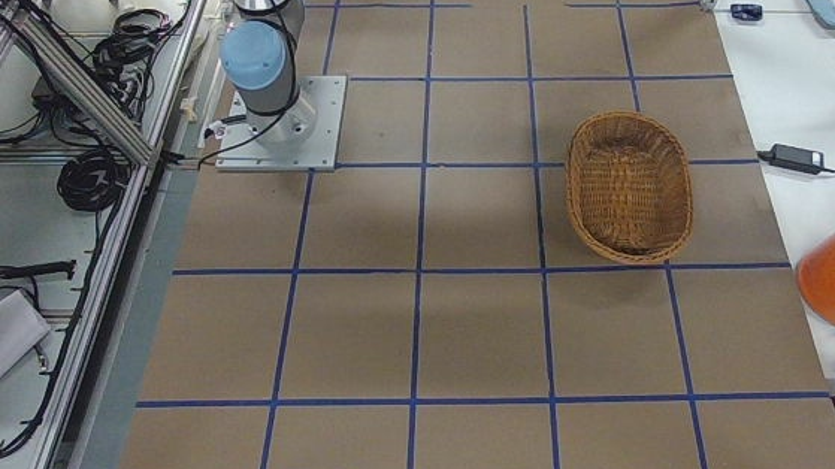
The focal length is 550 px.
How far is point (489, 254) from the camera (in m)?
1.083
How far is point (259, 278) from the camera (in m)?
1.058
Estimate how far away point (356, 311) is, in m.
1.028
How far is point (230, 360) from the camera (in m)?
0.980
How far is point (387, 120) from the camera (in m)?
1.249
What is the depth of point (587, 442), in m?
0.913
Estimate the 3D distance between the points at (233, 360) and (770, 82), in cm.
136.7
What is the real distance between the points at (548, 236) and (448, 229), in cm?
20.1
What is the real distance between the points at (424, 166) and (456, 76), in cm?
25.6
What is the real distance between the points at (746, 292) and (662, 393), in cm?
25.9
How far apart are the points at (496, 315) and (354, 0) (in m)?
0.909
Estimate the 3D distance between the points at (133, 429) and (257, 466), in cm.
22.6
